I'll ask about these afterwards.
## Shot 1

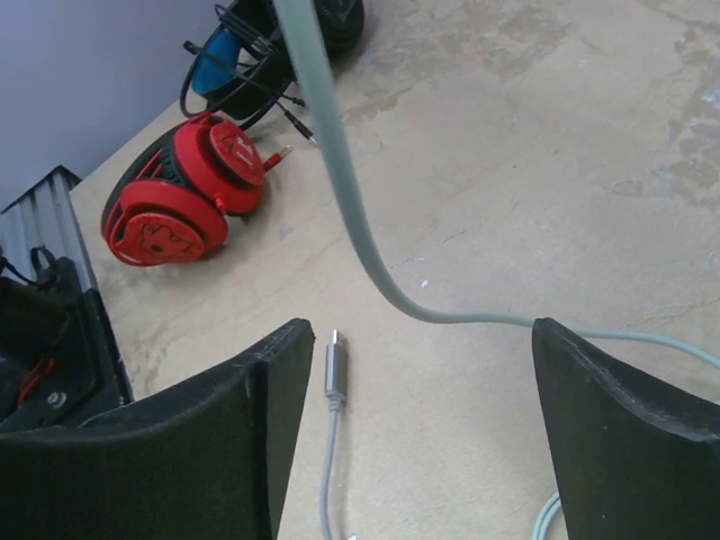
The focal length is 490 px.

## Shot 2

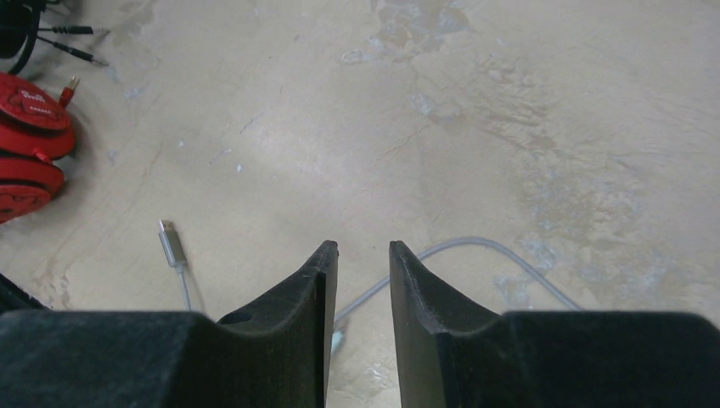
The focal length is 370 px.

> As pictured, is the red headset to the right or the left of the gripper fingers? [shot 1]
left
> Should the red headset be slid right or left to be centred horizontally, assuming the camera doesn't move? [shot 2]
right
